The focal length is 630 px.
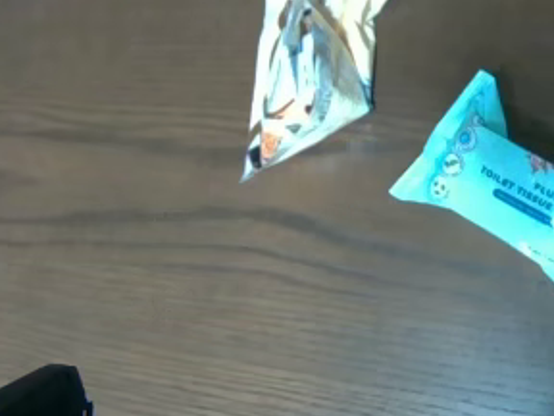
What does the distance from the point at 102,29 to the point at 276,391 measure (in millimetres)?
302

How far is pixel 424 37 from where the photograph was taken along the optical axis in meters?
0.381

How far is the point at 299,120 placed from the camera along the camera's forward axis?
366mm

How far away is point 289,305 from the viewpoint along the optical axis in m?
0.398

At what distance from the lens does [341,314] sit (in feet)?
1.253

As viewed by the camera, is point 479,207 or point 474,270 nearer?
point 479,207

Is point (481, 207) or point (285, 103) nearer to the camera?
point (481, 207)

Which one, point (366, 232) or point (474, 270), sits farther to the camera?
point (366, 232)

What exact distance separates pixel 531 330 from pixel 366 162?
14.0 centimetres

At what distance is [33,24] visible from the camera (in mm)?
536

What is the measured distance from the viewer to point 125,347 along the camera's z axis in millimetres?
450

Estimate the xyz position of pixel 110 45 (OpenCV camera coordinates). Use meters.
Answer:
(-0.124, -0.124, 0.496)

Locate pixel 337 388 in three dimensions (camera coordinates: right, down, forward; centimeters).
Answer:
(3.7, 10.7, 37.7)

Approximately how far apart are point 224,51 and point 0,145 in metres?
0.206

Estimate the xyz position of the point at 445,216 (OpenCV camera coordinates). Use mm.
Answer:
(100, 5, 360)

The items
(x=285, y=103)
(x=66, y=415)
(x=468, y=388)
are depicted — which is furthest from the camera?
(x=285, y=103)

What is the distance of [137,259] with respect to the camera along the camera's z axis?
0.456 m

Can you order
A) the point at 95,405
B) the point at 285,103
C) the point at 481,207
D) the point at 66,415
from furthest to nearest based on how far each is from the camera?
the point at 95,405 > the point at 285,103 > the point at 481,207 > the point at 66,415

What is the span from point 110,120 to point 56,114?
0.053 metres

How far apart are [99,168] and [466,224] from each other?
0.897 ft

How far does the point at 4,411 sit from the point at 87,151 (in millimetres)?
423

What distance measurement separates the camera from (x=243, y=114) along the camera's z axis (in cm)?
43.4

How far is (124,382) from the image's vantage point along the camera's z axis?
447 mm
